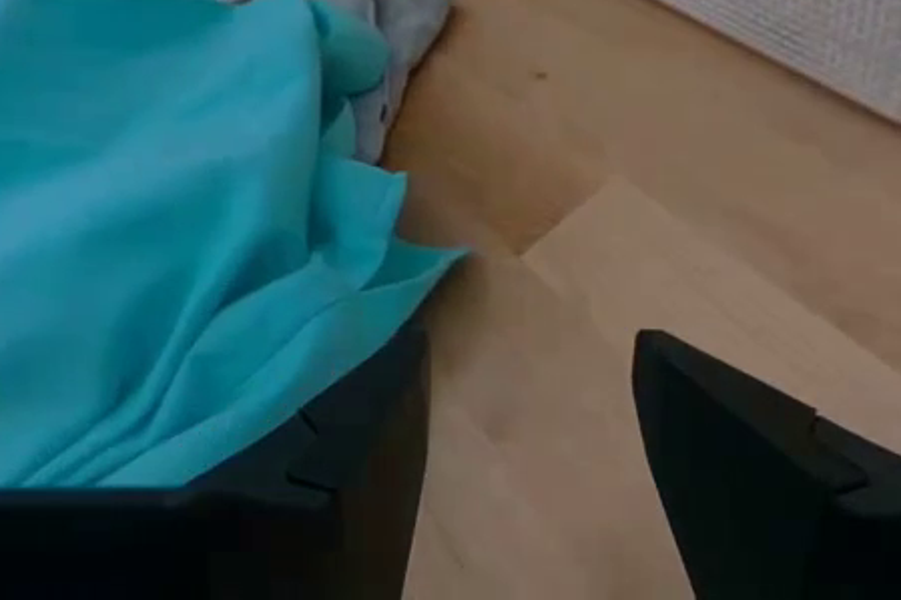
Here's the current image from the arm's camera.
Input: Find the distance between the turquoise garment at (117, 265) and the camera.
Output: 18.3 cm.
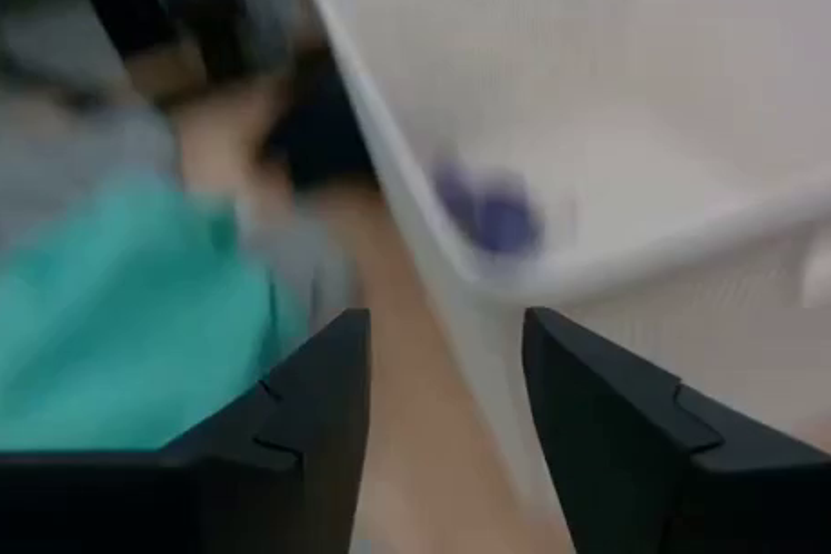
Input: Find the distance between the turquoise garment at (122, 324) and the camera.
Output: 37.2 cm.
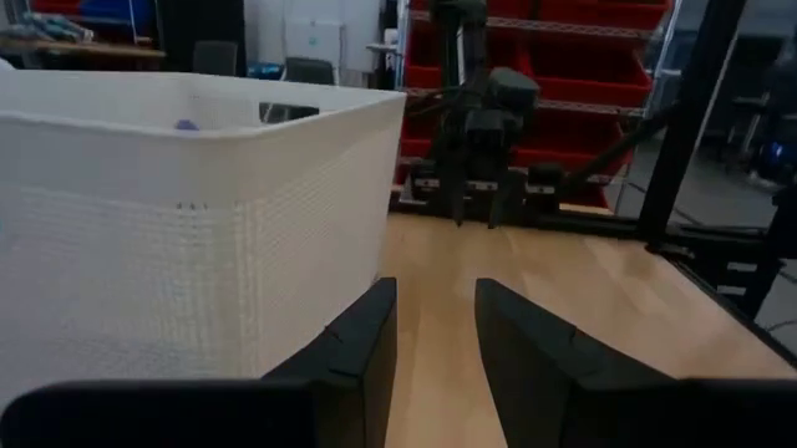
Input: Find the distance between the bin at (192, 237) and the camera.
Output: 14.7 cm.
